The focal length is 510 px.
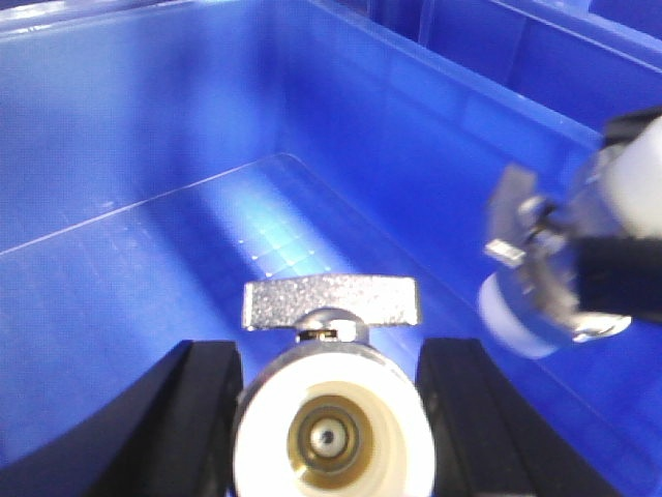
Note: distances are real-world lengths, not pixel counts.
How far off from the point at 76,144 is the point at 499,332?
0.313 m

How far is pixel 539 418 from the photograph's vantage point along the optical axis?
0.080 m

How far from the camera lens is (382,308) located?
5.34 inches

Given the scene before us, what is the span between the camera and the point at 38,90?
327 mm

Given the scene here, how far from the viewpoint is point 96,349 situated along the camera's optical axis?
327mm

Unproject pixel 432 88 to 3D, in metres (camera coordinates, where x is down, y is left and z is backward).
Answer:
(-0.090, -0.073, -0.326)

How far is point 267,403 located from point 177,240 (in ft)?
1.050

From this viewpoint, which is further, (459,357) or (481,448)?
(459,357)

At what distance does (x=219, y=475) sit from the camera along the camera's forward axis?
3.35 inches

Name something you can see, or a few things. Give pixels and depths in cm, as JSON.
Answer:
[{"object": "blue box", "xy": [155, 156], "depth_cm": 41.2}, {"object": "valve", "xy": [328, 409], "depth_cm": 10.6}]

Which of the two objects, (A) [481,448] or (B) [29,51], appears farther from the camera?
(B) [29,51]

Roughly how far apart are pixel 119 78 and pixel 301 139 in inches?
6.76

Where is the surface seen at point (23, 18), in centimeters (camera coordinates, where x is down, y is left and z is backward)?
(-13.1, 18.6, -31.2)

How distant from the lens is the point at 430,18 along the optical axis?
47.9cm

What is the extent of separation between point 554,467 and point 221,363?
0.196ft

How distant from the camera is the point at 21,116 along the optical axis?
329 mm

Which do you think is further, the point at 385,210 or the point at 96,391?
the point at 385,210

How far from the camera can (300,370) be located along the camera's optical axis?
10.2 cm
